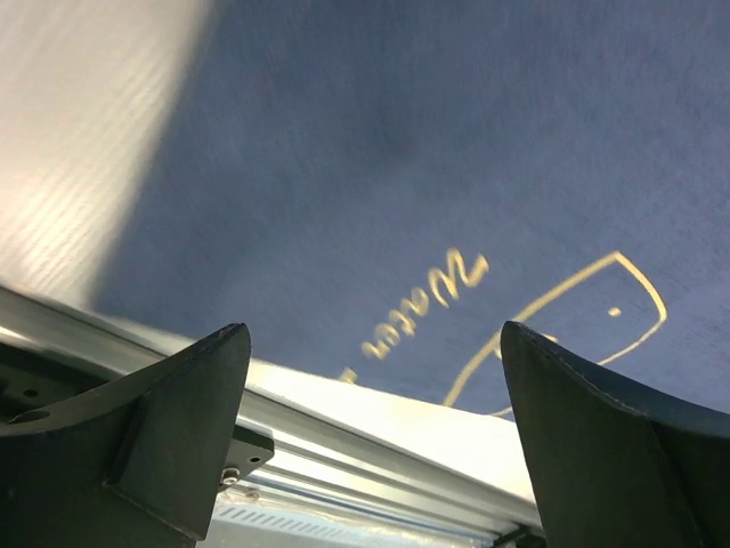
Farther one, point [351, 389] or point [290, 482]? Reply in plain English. I'd go with point [290, 482].
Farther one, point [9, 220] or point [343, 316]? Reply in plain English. I'd go with point [343, 316].
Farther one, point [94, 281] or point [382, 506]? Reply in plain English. I'd go with point [382, 506].
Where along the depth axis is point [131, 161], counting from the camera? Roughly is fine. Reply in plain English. I'd say 162 mm.
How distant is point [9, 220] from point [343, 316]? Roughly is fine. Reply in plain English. Around 148 mm.
